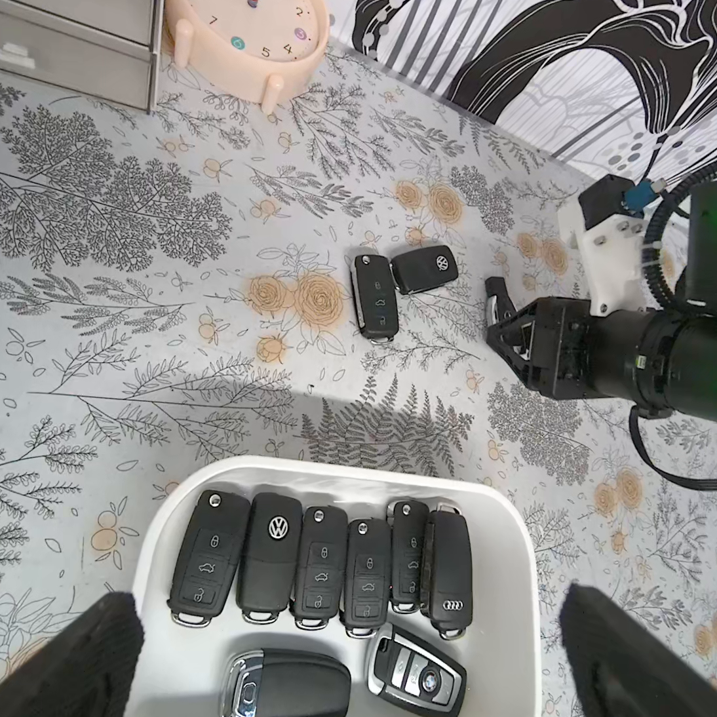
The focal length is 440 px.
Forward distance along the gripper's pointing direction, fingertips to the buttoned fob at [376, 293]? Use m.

Approximately 0.272 metres

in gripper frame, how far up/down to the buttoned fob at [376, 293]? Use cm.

Down 2.9 centimetres

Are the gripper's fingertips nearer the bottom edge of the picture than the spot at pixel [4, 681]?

No

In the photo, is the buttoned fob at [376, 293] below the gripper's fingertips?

No

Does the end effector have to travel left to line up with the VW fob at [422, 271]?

No

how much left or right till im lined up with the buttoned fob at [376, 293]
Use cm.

Right 2.7 centimetres

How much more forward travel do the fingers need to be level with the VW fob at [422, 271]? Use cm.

Approximately 30.5 centimetres

